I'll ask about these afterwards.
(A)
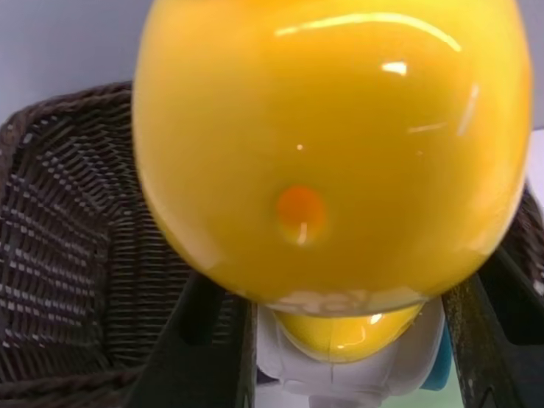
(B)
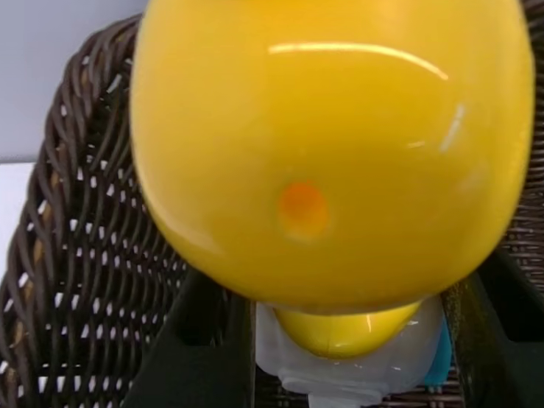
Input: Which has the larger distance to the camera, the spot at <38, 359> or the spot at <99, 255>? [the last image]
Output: The spot at <99, 255>
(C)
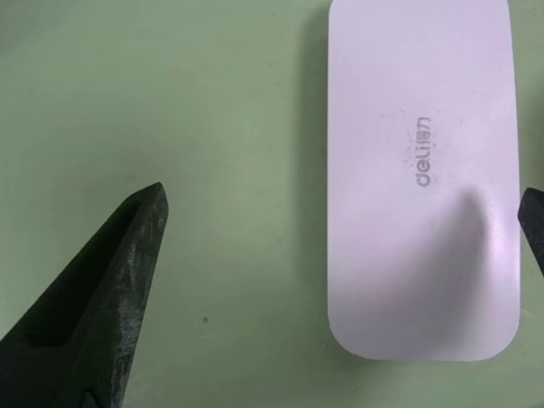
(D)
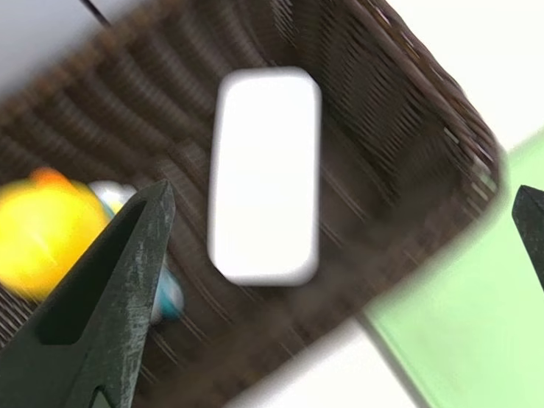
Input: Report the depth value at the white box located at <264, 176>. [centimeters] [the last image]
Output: About 28.2 cm
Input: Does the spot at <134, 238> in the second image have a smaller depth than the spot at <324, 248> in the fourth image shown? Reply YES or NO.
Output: YES
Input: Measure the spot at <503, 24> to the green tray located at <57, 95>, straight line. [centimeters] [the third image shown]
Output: About 17.6 cm
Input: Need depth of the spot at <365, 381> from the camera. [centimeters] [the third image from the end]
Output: About 12.8 cm
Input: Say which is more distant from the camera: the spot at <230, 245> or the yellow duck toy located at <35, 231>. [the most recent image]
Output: The spot at <230, 245>
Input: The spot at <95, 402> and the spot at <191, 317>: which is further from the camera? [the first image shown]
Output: The spot at <95, 402>
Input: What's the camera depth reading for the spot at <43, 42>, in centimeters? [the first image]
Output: About 29.6 cm
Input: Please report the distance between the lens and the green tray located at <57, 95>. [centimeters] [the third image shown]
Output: About 20.8 cm
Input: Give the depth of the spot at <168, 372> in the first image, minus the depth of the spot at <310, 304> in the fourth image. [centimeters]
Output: -11.7 cm
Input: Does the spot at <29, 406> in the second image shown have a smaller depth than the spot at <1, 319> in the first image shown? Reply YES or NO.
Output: YES
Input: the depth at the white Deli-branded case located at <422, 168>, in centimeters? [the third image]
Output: About 14.6 cm
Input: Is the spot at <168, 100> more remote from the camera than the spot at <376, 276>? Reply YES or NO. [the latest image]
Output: YES
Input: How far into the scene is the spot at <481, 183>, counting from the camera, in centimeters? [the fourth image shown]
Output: About 20.3 cm
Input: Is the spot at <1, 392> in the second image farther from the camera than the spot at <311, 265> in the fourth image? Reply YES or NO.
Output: NO
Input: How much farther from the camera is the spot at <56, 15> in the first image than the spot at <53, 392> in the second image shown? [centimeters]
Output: 14.4 cm
